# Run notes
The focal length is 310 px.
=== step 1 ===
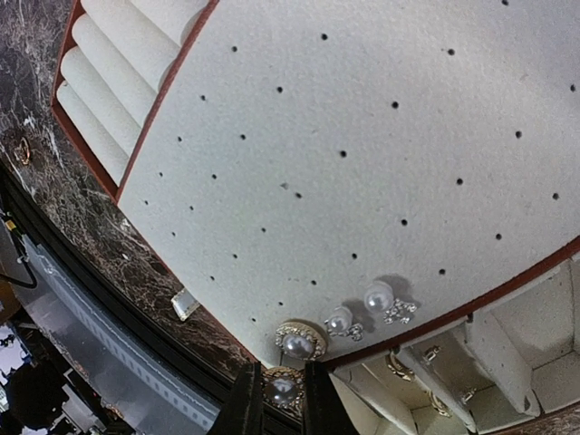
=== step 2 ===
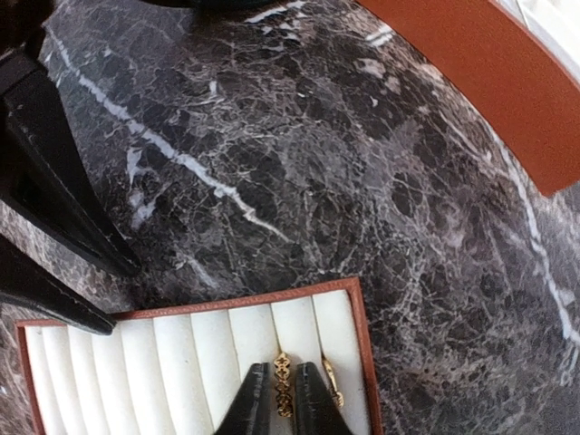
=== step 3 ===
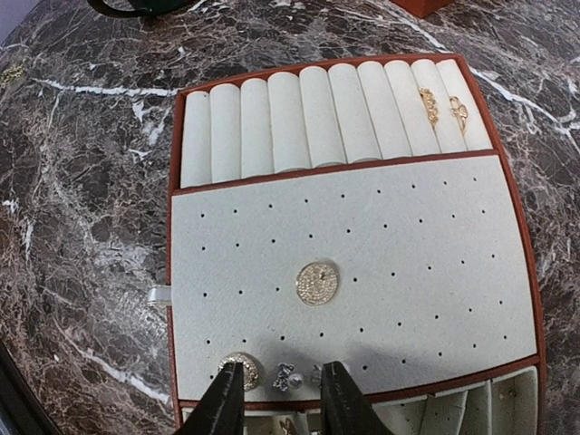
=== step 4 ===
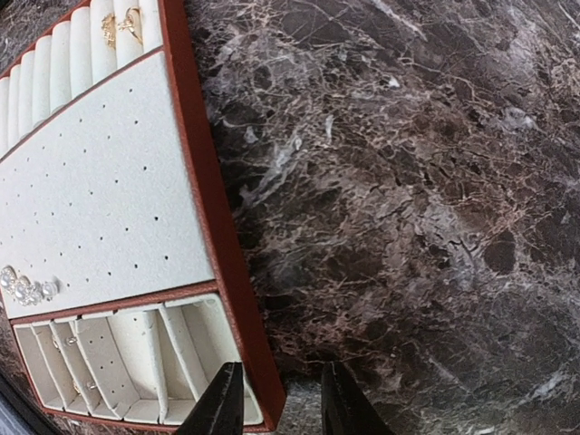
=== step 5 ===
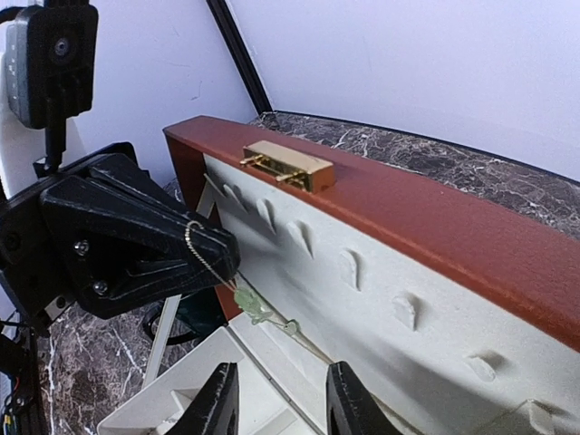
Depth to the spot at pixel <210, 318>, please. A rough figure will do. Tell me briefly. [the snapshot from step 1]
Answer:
6 inches from the camera.
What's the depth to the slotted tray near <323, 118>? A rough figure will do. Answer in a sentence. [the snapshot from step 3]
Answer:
The slotted tray near <323, 118> sits about 5 inches away.
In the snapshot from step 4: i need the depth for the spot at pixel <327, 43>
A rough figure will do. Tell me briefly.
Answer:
Roughly 4 inches.
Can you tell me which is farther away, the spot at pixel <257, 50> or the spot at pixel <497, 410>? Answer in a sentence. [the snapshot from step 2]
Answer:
The farther one is the spot at pixel <257, 50>.
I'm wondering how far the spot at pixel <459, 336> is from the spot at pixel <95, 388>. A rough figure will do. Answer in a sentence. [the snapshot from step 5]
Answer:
It's about 17 inches.
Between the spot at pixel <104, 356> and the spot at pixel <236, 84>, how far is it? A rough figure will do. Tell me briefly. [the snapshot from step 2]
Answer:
Roughly 5 inches in a straight line.
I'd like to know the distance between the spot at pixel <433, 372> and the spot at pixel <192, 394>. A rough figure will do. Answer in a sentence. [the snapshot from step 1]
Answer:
I'd say 8 inches.
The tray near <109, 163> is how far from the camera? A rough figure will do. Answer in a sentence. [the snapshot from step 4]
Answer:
It's roughly 4 inches from the lens.
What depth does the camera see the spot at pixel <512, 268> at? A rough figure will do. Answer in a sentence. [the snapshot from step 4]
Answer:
Its depth is about 4 inches.
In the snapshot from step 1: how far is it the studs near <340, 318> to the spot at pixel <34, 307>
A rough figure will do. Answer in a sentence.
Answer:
I'd say 25 inches.
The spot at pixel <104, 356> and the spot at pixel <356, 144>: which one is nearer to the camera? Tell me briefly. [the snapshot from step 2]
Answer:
The spot at pixel <104, 356>.
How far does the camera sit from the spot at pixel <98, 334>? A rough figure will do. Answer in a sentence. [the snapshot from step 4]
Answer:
It's roughly 5 inches from the lens.
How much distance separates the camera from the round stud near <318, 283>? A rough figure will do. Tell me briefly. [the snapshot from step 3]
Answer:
About 4 inches.
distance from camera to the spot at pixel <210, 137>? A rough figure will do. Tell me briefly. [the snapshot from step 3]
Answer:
Estimated at 6 inches.
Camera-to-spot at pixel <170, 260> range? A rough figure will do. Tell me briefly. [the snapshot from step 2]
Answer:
Approximately 5 inches.
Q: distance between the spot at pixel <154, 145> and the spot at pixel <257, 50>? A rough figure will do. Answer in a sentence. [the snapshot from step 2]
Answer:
I get 3 inches.
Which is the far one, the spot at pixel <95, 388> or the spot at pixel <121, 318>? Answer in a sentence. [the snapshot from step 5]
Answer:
It's the spot at pixel <121, 318>.
